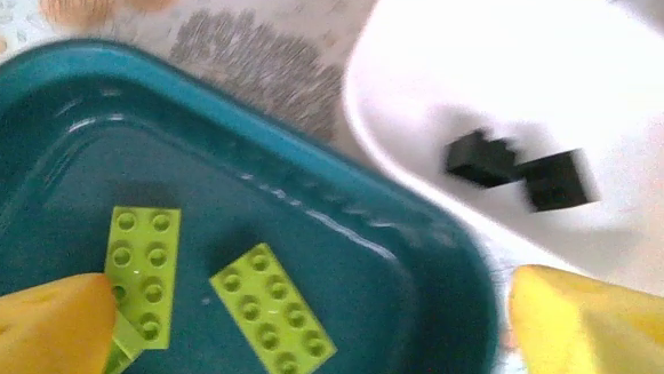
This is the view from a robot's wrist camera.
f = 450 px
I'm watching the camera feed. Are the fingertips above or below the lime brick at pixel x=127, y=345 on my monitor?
above
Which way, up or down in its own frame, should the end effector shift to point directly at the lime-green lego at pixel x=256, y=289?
down
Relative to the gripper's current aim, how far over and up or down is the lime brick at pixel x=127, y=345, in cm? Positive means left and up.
(7.9, -9.8)
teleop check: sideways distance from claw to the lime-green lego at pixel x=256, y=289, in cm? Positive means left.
2.4
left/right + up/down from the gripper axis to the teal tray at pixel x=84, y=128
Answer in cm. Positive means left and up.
(11.8, -3.0)
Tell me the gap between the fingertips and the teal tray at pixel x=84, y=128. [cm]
18.7
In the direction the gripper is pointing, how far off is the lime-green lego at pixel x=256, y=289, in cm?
9.1
